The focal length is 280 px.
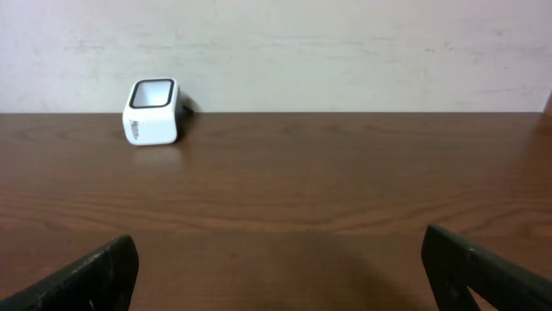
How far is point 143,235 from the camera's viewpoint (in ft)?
1.041

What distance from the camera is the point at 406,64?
544mm

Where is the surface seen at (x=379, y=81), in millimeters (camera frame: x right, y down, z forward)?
(215, -147, 564)

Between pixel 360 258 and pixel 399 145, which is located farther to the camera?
pixel 399 145

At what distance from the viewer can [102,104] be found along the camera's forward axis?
61.2 cm

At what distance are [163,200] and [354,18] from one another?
44.7 centimetres

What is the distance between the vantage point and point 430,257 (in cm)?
8.9

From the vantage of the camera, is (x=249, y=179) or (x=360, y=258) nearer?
(x=360, y=258)

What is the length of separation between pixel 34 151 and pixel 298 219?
1.563 feet

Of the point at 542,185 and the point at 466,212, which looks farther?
the point at 542,185

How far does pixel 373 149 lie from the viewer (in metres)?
0.472

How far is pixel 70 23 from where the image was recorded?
53.0 centimetres

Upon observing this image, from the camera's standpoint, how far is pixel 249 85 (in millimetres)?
578

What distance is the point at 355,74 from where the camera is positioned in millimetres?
559

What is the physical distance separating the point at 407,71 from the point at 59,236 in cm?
61.8

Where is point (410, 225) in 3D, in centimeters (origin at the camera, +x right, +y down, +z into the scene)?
(15.9, 8.3, 32.5)

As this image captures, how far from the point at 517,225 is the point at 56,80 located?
826mm
